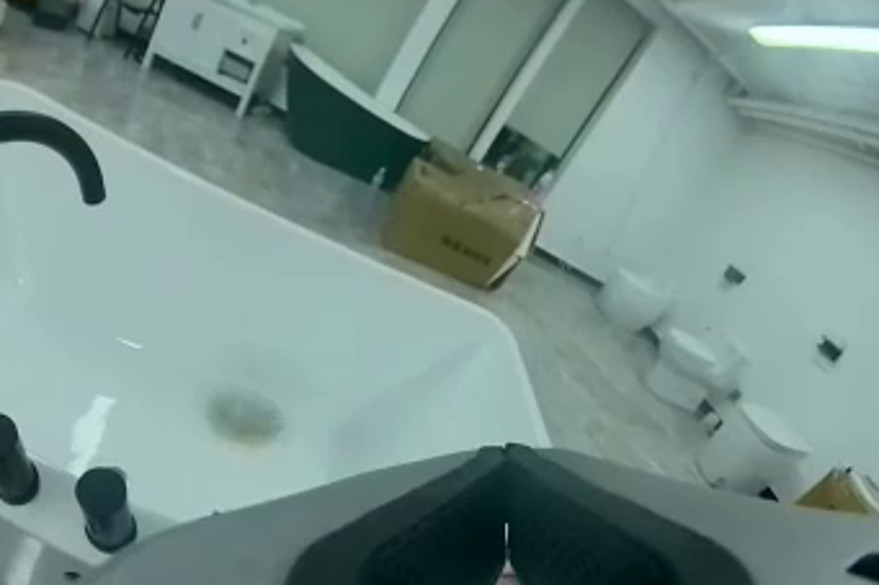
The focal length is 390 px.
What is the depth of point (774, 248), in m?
2.971
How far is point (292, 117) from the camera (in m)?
2.631
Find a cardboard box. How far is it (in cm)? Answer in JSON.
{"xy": [465, 220], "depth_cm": 222.5}
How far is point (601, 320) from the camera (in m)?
3.437
